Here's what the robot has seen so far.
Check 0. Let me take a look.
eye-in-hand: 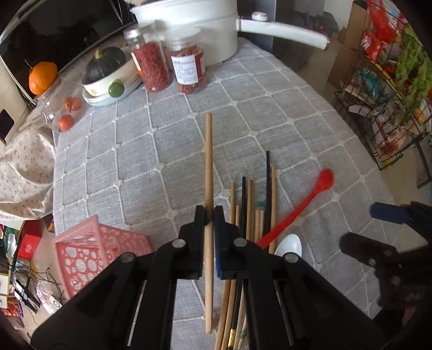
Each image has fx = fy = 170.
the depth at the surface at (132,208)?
~207 mm
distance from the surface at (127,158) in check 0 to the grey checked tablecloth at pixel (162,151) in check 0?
~60 mm
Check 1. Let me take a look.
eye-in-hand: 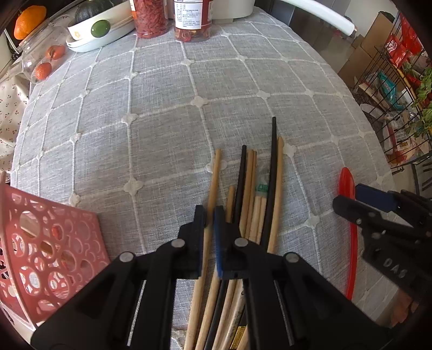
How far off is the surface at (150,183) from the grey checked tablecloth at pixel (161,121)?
~60 mm
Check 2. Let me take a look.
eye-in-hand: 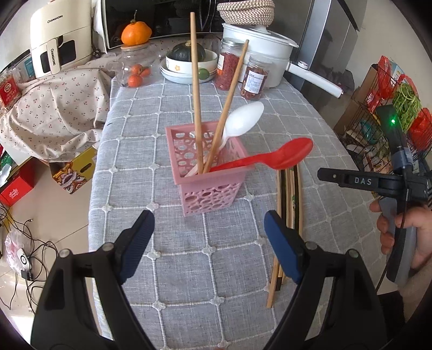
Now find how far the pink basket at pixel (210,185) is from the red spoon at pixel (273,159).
~68 mm
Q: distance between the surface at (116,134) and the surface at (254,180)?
~272 mm
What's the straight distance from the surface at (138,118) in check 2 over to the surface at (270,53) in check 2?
~372 mm
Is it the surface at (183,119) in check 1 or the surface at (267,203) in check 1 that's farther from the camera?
The surface at (183,119) in check 1
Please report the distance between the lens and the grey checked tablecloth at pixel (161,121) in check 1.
~148 mm
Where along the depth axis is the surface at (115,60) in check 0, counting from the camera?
~247 mm
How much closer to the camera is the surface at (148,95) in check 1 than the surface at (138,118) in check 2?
162 mm
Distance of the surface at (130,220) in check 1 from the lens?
~120 mm
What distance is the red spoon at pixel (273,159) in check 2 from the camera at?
~128 mm
